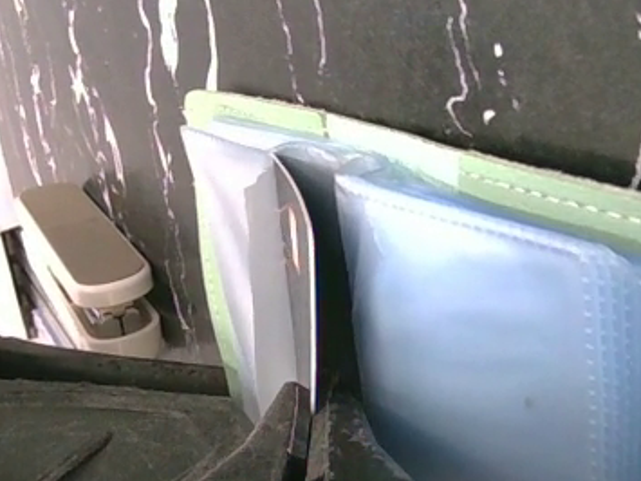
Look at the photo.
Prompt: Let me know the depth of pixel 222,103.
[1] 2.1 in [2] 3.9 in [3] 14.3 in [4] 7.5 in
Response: 4

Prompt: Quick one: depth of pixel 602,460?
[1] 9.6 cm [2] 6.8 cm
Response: 1

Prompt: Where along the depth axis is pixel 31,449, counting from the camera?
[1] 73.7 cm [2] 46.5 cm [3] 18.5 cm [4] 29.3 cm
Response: 3

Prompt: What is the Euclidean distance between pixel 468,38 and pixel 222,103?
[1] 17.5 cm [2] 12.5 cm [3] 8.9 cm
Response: 3

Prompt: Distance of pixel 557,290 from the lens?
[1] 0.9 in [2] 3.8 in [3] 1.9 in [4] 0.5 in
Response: 2

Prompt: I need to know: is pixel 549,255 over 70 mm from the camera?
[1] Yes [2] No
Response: 1

